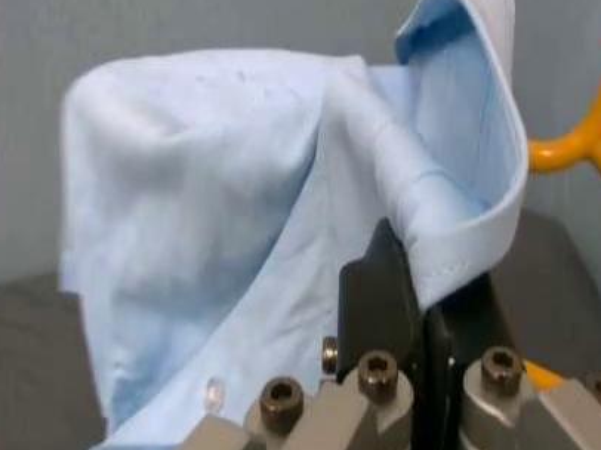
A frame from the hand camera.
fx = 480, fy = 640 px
The spot at pixel column 273, row 145 — depth?
[A] 35.1 centimetres
[B] 23.9 centimetres
[C] 16.3 centimetres
Answer:
C
between the spot at pixel column 332, row 3 and the spot at pixel column 354, row 338 which is further from camera
[A] the spot at pixel column 354, row 338
[B] the spot at pixel column 332, row 3
Answer:
B
For this photo, is the spot at pixel column 415, row 370 or the spot at pixel column 560, row 55 closer to the camera?
[A] the spot at pixel column 560, row 55
[B] the spot at pixel column 415, row 370
Answer:
B
what is distance of the spot at pixel column 432, row 185 to the camera
[A] 22.2 centimetres
[B] 12.2 centimetres
[C] 40.5 centimetres
[D] 73.8 centimetres
Answer:
B
How far does the camera sit from the spot at pixel column 406, row 401?
[A] 14.4 centimetres
[B] 35.5 centimetres
[C] 9.1 centimetres
[D] 22.6 centimetres
Answer:
C
Estimate how far the spot at pixel column 432, row 185 lies from the spot at pixel column 354, row 338 in the physical scene.
[A] 1.9 centimetres
[B] 3.8 centimetres
[C] 15.6 centimetres
[D] 7.7 centimetres
Answer:
B
